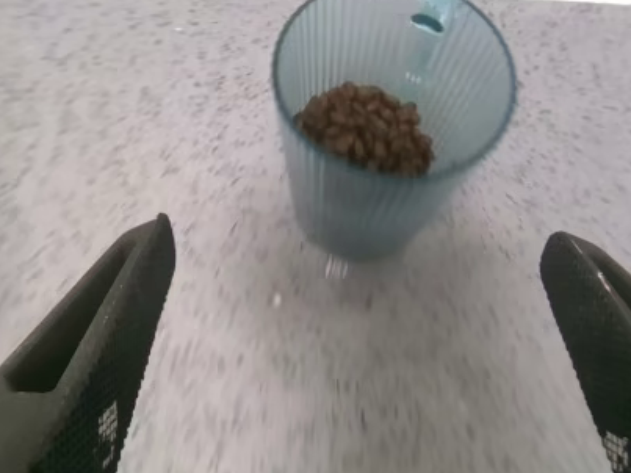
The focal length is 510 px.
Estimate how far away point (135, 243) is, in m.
0.107
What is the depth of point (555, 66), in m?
0.305
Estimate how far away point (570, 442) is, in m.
0.241
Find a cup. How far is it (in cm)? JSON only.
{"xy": [393, 182], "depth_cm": 16.4}
